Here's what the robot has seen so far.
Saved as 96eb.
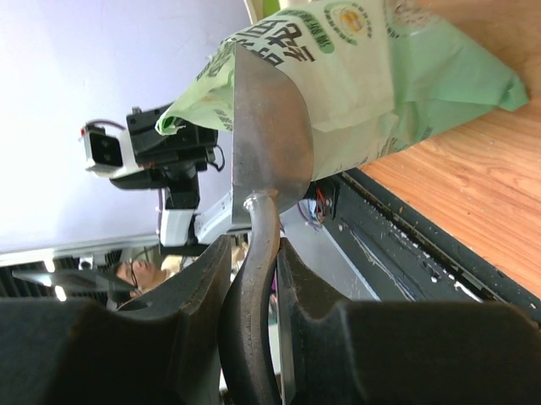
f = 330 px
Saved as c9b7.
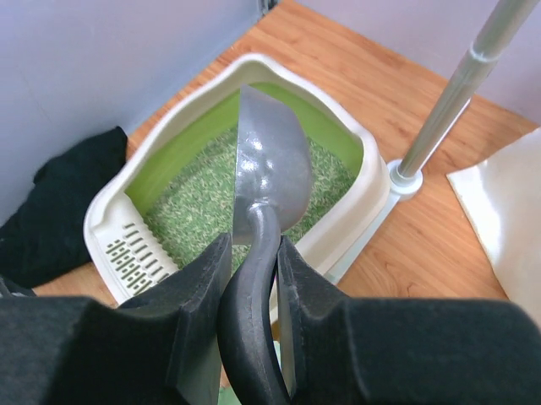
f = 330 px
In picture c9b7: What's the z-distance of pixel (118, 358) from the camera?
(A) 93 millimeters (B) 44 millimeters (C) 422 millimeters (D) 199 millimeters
(B) 44 millimeters
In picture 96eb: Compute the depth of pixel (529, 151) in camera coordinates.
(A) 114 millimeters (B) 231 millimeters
(B) 231 millimeters
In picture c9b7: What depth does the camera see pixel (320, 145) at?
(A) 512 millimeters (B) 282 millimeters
(A) 512 millimeters
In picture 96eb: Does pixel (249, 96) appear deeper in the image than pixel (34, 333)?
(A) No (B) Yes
(B) Yes
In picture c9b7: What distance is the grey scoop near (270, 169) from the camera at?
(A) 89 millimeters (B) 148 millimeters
(B) 148 millimeters
